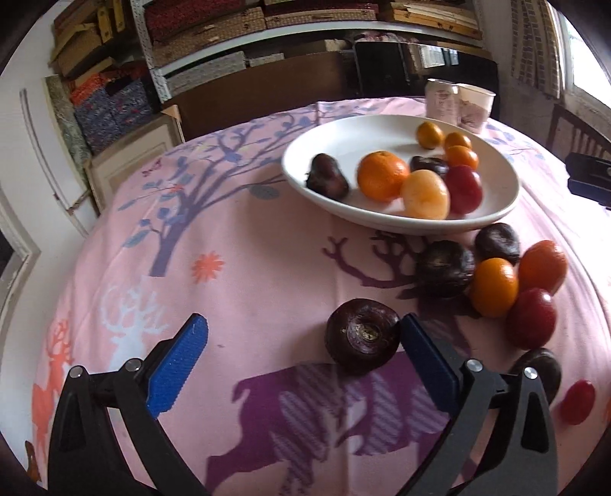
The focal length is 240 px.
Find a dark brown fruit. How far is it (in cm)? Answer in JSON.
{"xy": [325, 179], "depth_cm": 17.6}
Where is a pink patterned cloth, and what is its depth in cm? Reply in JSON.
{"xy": [206, 231], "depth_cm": 22.1}
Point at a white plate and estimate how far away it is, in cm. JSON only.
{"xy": [351, 138], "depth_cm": 28.7}
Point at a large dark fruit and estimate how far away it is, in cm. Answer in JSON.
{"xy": [361, 336], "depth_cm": 10.4}
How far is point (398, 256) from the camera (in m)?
0.161
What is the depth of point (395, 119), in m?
0.288
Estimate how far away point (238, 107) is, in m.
0.916
